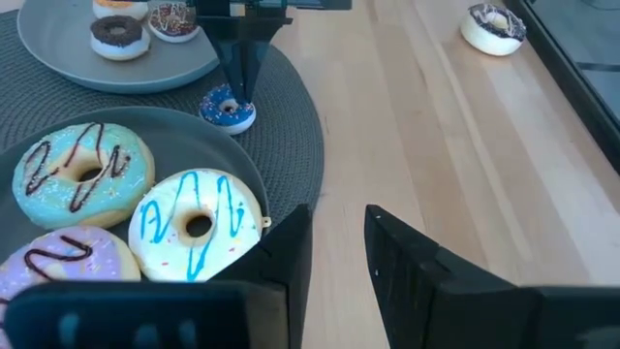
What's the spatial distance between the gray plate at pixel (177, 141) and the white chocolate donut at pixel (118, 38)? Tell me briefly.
Just about 12.2 cm.

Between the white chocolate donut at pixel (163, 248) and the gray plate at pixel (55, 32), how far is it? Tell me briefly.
Best guess: 26.6 cm.

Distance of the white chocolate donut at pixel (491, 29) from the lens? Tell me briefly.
Roughly 39.2 cm from the viewpoint.

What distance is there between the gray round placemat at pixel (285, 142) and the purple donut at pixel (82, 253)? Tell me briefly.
roughly 16.8 cm

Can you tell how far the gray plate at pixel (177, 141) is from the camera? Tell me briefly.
Roughly 25.9 cm from the viewpoint.

